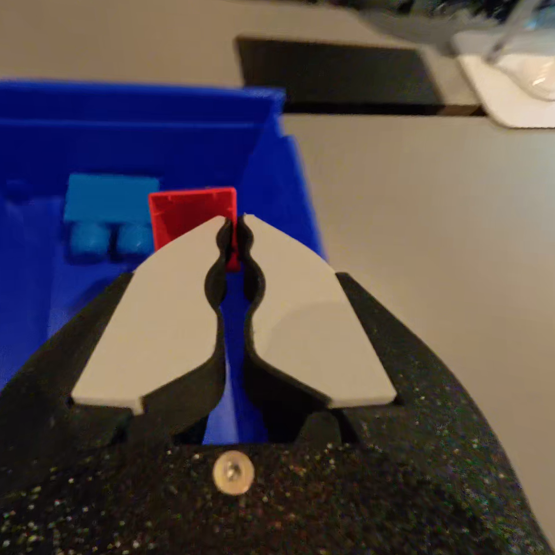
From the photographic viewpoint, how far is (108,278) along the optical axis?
23.8cm

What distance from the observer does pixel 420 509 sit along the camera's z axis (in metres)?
0.053

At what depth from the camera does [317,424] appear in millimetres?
64

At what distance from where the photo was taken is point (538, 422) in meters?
0.315

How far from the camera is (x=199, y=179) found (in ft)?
0.870

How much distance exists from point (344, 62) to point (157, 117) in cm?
29.4

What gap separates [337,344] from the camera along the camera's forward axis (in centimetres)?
8.0

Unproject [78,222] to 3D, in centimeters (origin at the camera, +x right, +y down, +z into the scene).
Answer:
(-14.0, -3.9, 21.3)

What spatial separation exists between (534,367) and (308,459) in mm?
355

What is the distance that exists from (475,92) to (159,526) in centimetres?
54.9

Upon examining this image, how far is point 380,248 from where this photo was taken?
323 millimetres

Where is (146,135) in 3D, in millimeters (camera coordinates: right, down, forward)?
(-90, -97, 208)

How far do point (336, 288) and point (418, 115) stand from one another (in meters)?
0.415

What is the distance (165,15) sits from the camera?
33.2 centimetres

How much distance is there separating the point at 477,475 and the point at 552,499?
32.2 cm

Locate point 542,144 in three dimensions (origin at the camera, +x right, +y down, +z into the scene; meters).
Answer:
(0.325, -0.169, 0.444)

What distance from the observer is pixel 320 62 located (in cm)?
37.8

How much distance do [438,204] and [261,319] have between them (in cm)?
33.7
